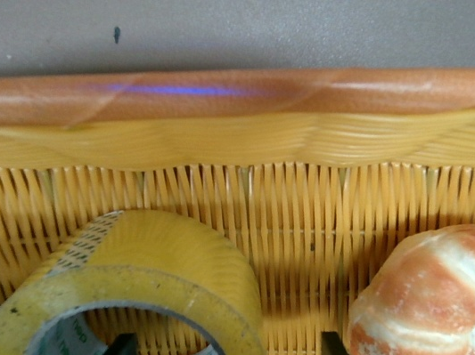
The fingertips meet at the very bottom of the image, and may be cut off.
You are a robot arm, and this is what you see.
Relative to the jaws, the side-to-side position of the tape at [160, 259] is 2cm to the left.
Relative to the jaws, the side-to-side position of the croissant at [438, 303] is 8cm to the right.
